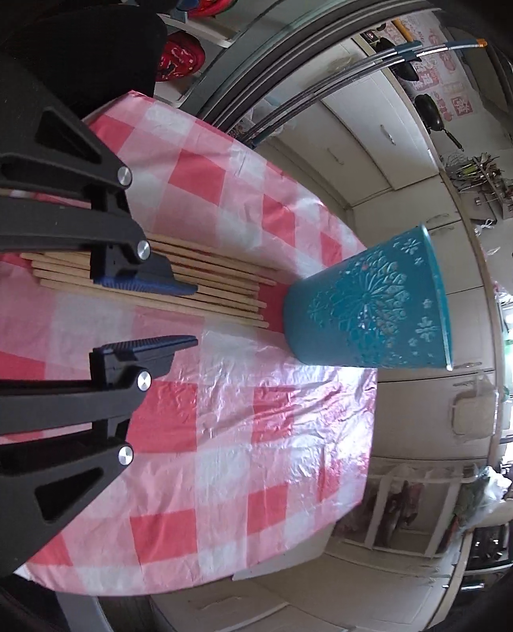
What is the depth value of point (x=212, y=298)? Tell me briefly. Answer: It's 202mm away.
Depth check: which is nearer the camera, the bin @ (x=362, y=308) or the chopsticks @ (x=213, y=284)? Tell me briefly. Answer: Looks like the bin.
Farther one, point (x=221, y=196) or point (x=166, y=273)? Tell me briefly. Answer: Point (x=221, y=196) lies farther out.
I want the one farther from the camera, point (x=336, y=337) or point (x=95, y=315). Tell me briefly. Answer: Point (x=336, y=337), by depth.
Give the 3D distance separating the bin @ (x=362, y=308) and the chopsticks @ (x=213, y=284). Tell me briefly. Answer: Somewhere around 125mm.
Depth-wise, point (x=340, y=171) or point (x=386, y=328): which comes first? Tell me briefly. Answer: Point (x=386, y=328) is nearer.
